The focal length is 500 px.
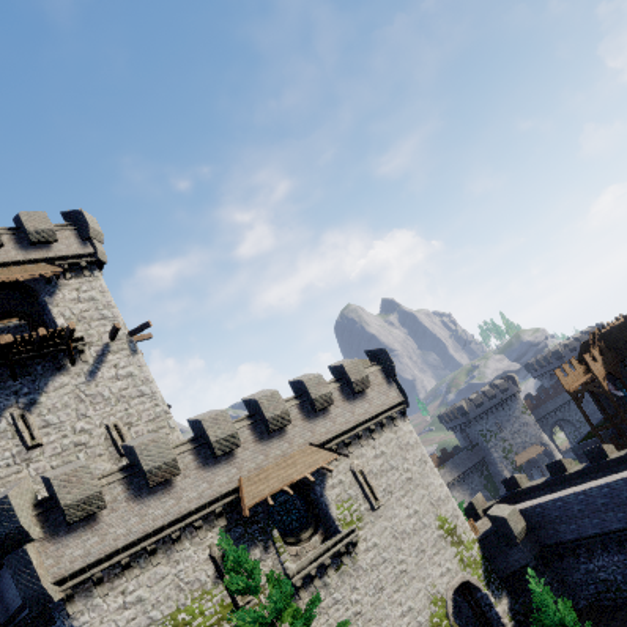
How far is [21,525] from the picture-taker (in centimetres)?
1742

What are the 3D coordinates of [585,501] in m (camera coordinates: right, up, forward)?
(15.20, -10.57, 25.63)

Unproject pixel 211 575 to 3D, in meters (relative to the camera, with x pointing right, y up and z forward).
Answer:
(-4.05, -10.75, 20.03)

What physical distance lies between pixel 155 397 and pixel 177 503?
364 inches

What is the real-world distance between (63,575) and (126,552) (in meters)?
2.12

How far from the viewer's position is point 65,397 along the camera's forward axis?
26.5 metres

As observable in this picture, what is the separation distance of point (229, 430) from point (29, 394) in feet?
34.2

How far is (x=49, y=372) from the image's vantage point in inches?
1058

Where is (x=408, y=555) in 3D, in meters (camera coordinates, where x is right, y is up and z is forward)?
(5.04, -12.79, 24.86)

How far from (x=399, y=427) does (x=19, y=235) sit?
2336cm

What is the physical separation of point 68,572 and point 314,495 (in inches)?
427

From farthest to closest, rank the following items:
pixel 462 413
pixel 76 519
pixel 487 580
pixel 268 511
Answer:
pixel 462 413 > pixel 487 580 > pixel 268 511 > pixel 76 519

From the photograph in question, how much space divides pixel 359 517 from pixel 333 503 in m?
1.69

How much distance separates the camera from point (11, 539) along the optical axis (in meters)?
17.5

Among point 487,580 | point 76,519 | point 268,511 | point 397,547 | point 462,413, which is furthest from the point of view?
point 462,413

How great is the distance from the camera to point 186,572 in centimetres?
1969

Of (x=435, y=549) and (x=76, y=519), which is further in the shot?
(x=435, y=549)

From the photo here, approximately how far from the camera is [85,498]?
18.7m

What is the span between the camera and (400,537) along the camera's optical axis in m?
25.2

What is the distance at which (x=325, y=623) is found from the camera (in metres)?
21.0

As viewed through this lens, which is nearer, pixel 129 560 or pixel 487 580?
pixel 129 560

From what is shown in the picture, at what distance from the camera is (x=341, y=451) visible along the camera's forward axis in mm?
26262

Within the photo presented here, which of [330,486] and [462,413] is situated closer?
[330,486]
